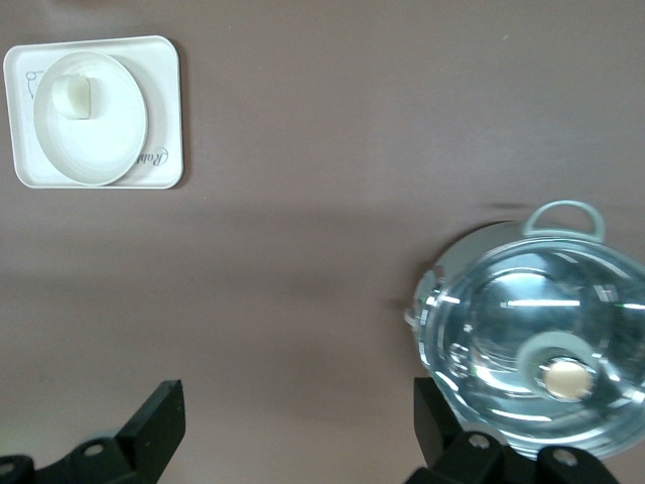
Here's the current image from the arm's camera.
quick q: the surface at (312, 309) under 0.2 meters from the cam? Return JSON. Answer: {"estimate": false}
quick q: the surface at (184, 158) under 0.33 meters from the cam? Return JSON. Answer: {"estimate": false}
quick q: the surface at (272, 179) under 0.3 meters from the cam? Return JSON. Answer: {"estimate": false}
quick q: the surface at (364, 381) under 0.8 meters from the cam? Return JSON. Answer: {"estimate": true}
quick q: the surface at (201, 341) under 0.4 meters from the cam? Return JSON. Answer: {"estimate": false}
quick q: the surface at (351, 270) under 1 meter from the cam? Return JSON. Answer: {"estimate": true}
